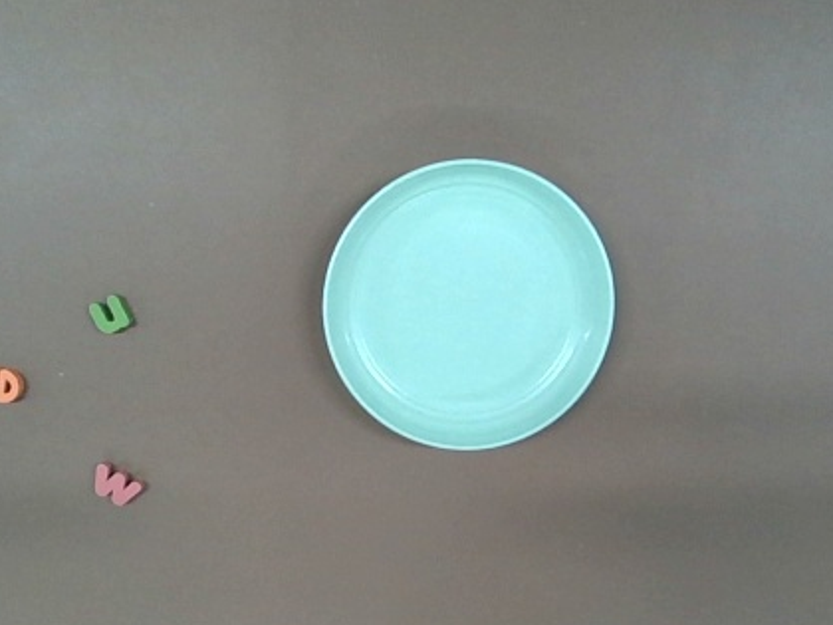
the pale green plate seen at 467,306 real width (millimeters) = 199
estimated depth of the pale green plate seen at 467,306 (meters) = 0.543
